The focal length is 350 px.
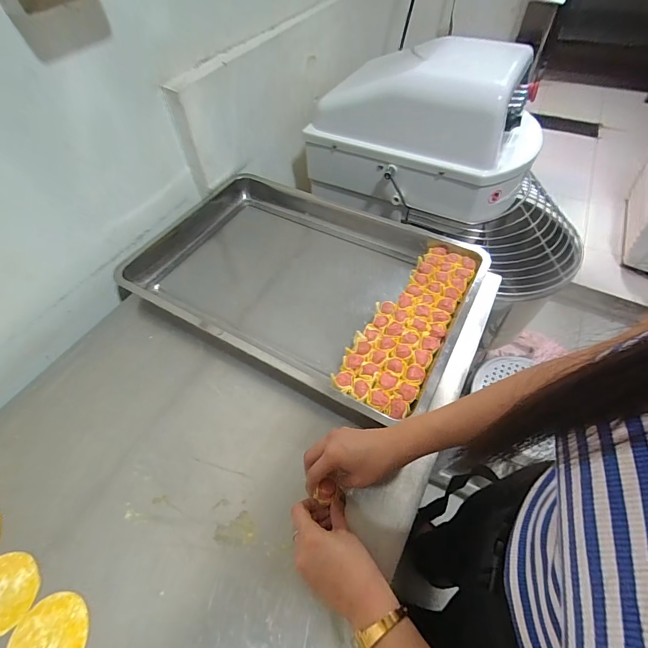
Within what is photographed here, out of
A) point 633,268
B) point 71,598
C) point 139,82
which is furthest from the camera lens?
point 633,268

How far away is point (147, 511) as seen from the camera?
0.444 meters

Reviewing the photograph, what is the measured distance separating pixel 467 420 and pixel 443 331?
0.709 feet

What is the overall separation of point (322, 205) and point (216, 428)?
49.5 cm

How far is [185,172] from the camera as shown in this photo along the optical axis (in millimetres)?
729

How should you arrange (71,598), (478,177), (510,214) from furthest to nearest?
(510,214) > (478,177) > (71,598)

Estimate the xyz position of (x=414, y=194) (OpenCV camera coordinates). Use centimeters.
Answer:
(21.2, -30.3, 81.7)

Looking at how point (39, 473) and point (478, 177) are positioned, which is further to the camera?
point (478, 177)

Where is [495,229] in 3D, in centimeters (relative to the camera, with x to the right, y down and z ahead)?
(39.5, -21.7, 80.7)

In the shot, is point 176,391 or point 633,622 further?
point 176,391

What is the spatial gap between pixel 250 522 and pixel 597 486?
385mm

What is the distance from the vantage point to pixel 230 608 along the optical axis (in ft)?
1.258

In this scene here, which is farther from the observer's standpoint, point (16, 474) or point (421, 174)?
point (421, 174)

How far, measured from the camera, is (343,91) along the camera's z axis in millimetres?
751

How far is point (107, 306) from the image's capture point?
26.63 inches

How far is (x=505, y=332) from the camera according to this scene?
1.069 metres

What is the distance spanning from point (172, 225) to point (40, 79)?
11.99 inches

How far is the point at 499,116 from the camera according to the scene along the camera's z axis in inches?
26.53

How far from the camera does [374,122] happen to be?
75.9 cm

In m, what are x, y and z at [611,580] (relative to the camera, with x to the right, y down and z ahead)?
(0.120, 0.107, 0.146)

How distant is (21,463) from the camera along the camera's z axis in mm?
485

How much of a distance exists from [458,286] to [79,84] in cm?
66.5

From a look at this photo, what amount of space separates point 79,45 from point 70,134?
0.119 metres
